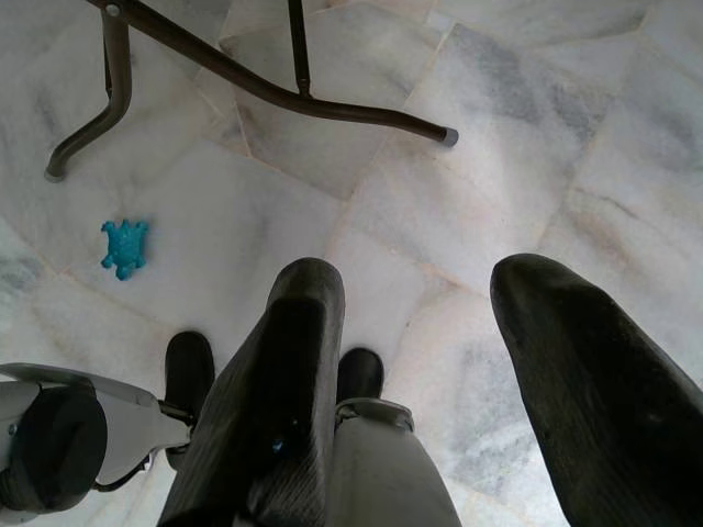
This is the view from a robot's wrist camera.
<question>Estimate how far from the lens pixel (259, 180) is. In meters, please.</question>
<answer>It's 0.671 meters away.</answer>
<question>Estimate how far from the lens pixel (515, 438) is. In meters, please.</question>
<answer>It's 0.612 meters away.</answer>
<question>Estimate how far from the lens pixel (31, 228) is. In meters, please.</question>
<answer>It's 0.681 meters away.</answer>
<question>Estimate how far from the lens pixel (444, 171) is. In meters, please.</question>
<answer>It's 0.661 meters away.</answer>
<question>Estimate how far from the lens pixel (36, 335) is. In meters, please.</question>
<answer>It's 0.662 meters away.</answer>
